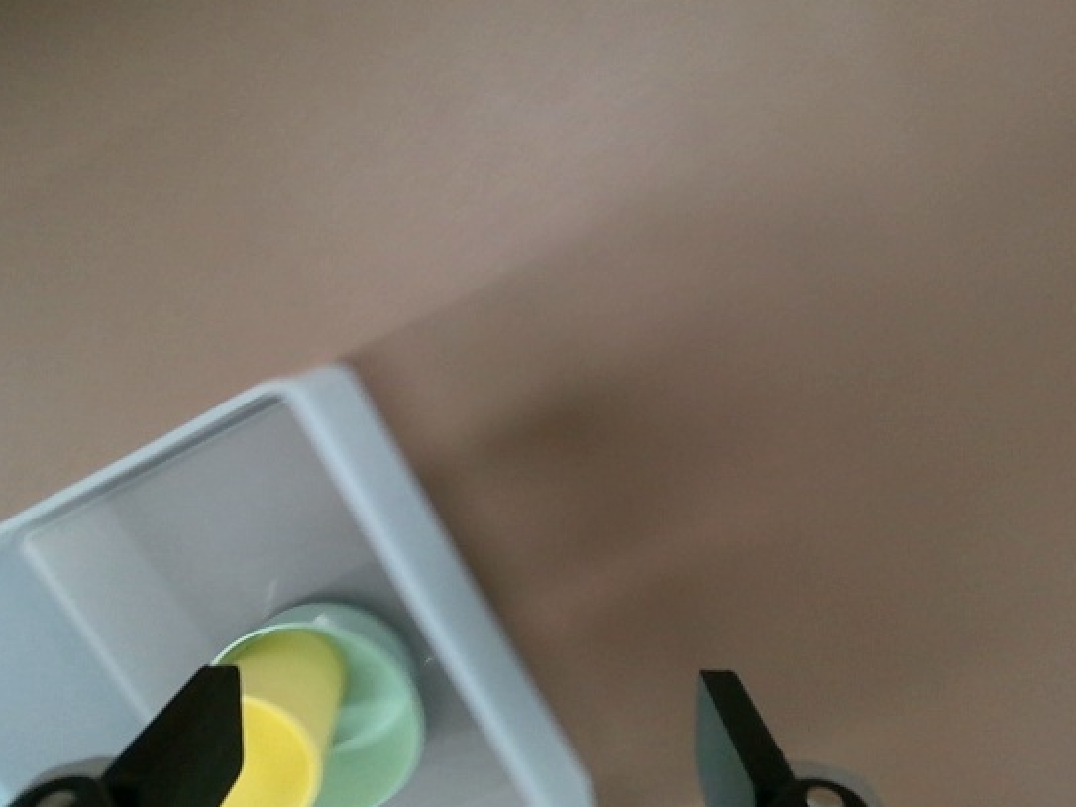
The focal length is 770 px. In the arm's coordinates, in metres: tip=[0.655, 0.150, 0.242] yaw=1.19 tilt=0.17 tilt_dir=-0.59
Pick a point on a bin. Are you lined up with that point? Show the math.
Bin: pixel (458, 583)
Where the gripper would land: (518, 388)
Offset right in the picture ≈ -0.033 m
Offset up in the picture ≈ -0.100 m
Picture right, in the arm's axes = (cos(yaw), sin(yaw)) = (cos(1.19), sin(1.19)) = (0.372, 0.928)
Picture up, in the arm's axes = (-sin(yaw), cos(yaw)) = (-0.928, 0.372)
Move = offset right * picture right + offset up * picture up = -0.033 * (0.372, 0.928) + (-0.100) * (-0.928, 0.372) = (0.081, -0.068) m
Target = tip + move = (0.655, 0.150) + (0.081, -0.068) = (0.736, 0.082) m
Distance to move = sqrt(0.081^2 + (-0.068)^2) = 0.106 m
Lined up (within 0.02 m)? 0.106 >= 0.02, so no
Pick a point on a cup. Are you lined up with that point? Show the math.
Cup: pixel (280, 750)
Where the gripper would land: (518, 388)
Offset right in the picture ≈ -0.103 m
Offset up in the picture ≈ -0.133 m
Picture right, in the arm's axes = (cos(yaw), sin(yaw)) = (cos(1.19), sin(1.19)) = (0.372, 0.928)
Picture up, in the arm's axes = (-sin(yaw), cos(yaw)) = (-0.928, 0.372)
Move = offset right * picture right + offset up * picture up = -0.103 * (0.372, 0.928) + (-0.133) * (-0.928, 0.372) = (0.085, -0.145) m
Target = tip + move = (0.655, 0.150) + (0.085, -0.145) = (0.740, 0.005) m
Distance to move = sqrt(0.085^2 + (-0.145)^2) = 0.168 m
Lined up (within 0.02 m)? 0.168 >= 0.02, so no
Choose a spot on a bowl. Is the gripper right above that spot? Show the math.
Bowl: pixel (379, 734)
Where the gripper would land: (518, 388)
Offset right in the picture ≈ -0.075 m
Offset up in the picture ≈ -0.174 m
Picture right, in the arm's axes = (cos(yaw), sin(yaw)) = (cos(1.19), sin(1.19)) = (0.372, 0.928)
Picture up, in the arm's axes = (-sin(yaw), cos(yaw)) = (-0.928, 0.372)
Move = offset right * picture right + offset up * picture up = -0.075 * (0.372, 0.928) + (-0.174) * (-0.928, 0.372) = (0.134, -0.134) m
Target = tip + move = (0.655, 0.150) + (0.134, -0.134) = (0.789, 0.016) m
Distance to move = sqrt(0.134^2 + (-0.134)^2) = 0.190 m
Lined up (within 0.02 m)? 0.190 >= 0.02, so no
